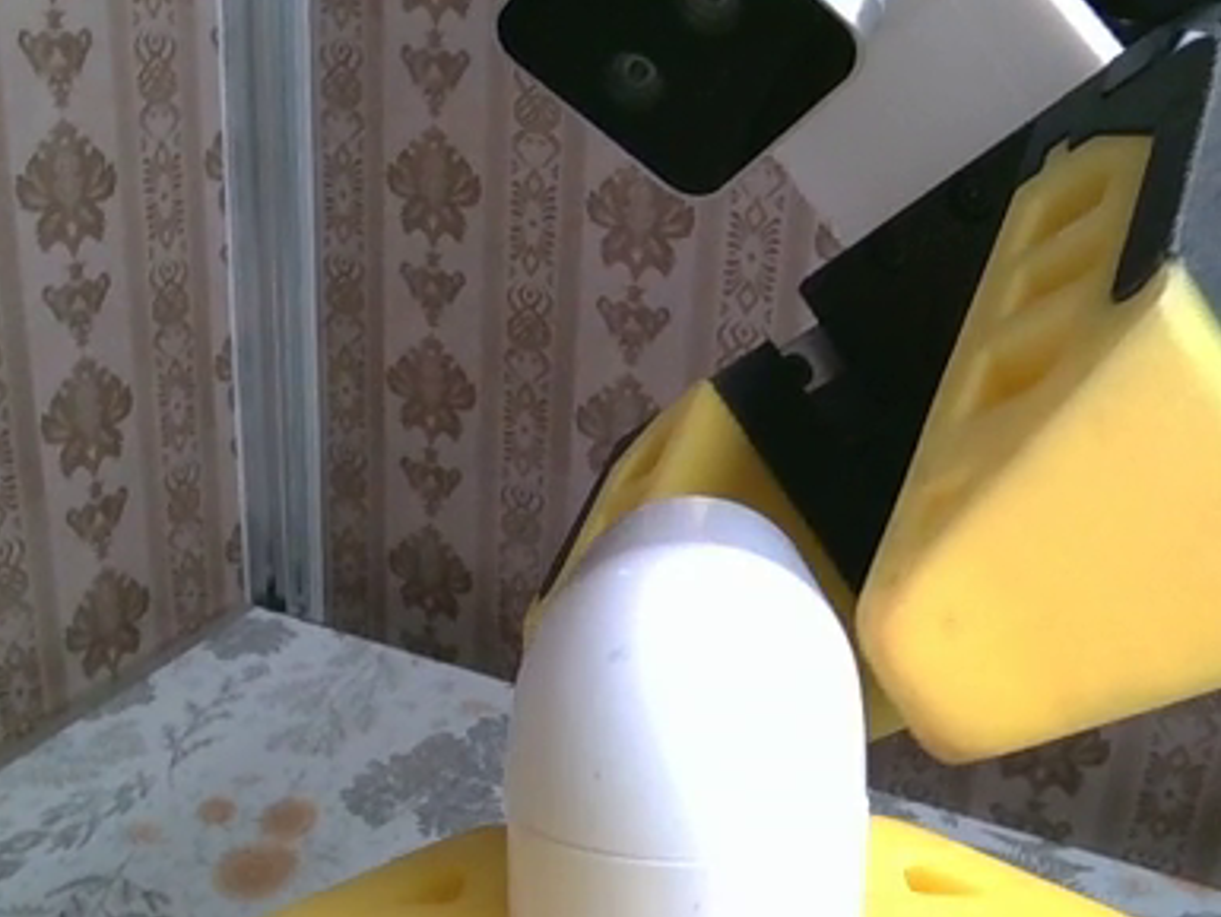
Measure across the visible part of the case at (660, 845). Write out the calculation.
Real size ≈ 2.0 cm
Edge pixels: (509, 845), (867, 845)
Apparent size = 867 - 509 = 358 px
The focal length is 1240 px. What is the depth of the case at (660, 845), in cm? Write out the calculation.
Depth = focal length × real size / apparent size = 1240 × 2.0 / 358 = 6.9 cm
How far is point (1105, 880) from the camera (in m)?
0.64
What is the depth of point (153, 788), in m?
0.66
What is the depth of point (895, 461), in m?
0.18
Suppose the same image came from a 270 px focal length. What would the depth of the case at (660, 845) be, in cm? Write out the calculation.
Depth = focal length × real size / apparent size = 270 × 2.0 / 358 = 1.5 cm
